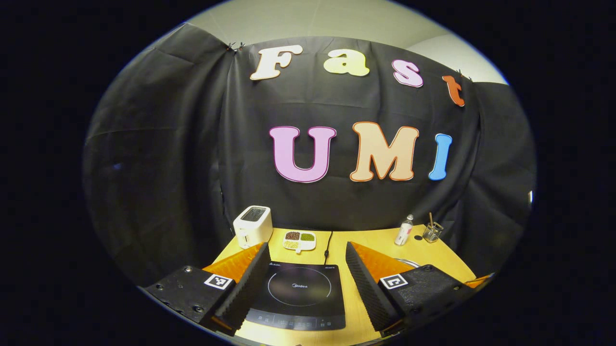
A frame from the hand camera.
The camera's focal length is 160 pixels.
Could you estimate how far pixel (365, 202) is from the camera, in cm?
71.7 cm.

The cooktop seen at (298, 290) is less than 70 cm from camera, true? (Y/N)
Y.

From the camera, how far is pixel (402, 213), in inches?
27.9 in.

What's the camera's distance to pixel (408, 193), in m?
0.683 m.

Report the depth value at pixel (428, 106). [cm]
56.5 cm.

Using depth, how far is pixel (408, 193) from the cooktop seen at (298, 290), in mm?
715 mm.

